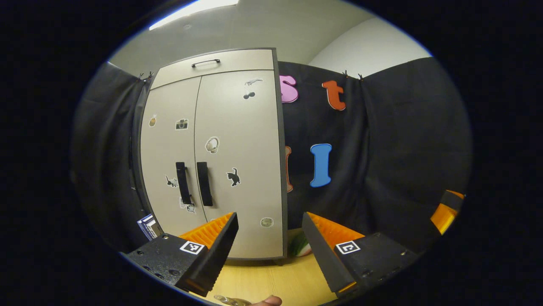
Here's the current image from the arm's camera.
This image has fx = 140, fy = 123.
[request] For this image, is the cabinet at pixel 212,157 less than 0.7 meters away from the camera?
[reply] yes
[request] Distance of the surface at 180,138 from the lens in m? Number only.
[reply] 0.349
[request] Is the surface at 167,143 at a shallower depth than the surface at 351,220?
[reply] yes
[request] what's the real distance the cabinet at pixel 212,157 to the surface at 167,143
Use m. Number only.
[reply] 0.174
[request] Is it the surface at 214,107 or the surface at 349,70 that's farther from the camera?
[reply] surface at 349,70
